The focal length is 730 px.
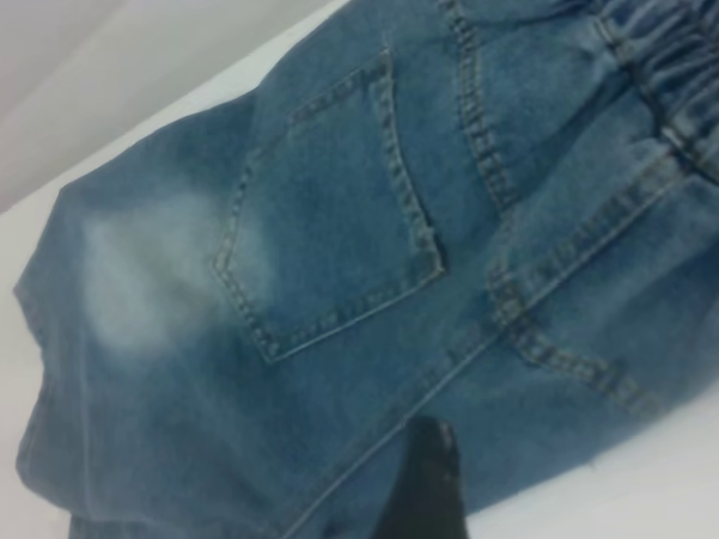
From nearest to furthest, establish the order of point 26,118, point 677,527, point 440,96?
point 677,527 → point 440,96 → point 26,118

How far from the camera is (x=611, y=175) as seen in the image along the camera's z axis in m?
0.256

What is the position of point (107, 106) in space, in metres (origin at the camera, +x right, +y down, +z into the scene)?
(-0.194, -0.126, 0.566)

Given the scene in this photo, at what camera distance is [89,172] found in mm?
517

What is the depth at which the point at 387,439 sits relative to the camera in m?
0.307

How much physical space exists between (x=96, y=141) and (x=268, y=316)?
298 mm

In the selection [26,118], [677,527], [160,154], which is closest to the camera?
[677,527]

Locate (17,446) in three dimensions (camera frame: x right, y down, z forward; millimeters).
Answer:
(-258, 134, 553)

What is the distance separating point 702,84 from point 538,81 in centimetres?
6.0

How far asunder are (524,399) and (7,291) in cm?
48.1

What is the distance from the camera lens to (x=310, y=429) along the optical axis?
0.343 meters

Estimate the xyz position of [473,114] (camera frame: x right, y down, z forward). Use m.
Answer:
(0.047, -0.065, 0.303)

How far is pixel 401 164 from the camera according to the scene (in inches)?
12.84

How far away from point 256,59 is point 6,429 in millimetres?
355

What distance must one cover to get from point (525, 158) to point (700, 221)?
7.3 cm

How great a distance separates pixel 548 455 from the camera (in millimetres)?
262

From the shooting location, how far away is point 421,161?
0.320 metres

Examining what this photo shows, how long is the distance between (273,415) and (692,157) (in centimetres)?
22.3

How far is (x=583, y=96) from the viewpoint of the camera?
0.897 ft

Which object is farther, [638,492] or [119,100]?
[119,100]

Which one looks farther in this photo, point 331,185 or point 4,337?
point 4,337

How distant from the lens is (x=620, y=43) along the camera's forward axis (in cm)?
26.7

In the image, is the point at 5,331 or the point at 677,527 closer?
the point at 677,527
